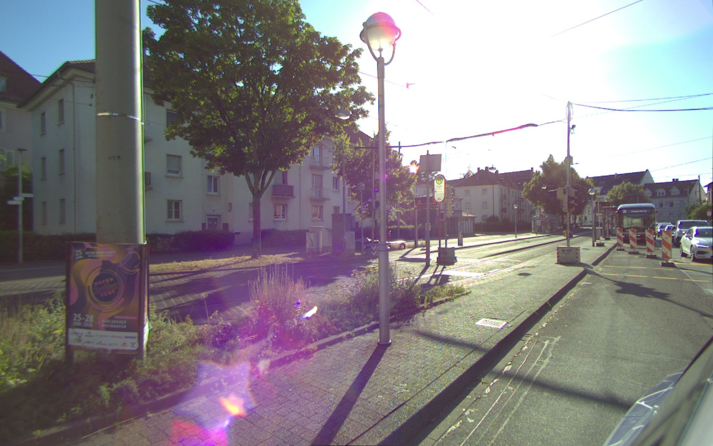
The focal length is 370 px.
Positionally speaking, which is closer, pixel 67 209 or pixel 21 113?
pixel 67 209

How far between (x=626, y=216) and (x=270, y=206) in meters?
34.6

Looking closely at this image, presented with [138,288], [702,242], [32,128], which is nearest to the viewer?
[138,288]

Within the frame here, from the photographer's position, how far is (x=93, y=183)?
20888 mm

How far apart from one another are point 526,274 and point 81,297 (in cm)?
1107

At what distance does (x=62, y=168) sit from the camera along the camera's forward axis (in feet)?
74.1

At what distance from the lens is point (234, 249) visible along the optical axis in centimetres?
2382

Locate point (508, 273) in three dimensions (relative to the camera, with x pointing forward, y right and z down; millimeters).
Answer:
(11693, 4973, 1662)

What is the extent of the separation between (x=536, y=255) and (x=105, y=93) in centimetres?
1909

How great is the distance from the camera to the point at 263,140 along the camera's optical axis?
1628 cm

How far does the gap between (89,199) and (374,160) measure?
1645cm

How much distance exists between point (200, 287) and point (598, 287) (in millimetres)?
9647

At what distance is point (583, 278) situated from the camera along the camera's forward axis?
33.0 ft

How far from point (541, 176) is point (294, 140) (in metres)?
66.8

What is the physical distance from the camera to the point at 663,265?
41.9 ft

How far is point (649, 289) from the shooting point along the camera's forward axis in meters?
8.23

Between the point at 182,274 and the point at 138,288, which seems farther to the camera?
the point at 182,274

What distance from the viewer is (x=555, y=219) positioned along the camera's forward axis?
2459 inches

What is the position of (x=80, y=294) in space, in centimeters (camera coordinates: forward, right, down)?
(862, -634, 170)

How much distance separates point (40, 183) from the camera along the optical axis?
2523 centimetres

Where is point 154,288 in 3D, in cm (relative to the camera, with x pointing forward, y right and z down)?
(939, -503, 172)

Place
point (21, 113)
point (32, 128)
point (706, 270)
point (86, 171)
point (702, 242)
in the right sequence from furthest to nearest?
1. point (21, 113)
2. point (32, 128)
3. point (86, 171)
4. point (702, 242)
5. point (706, 270)

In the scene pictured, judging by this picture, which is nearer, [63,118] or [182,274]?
[182,274]
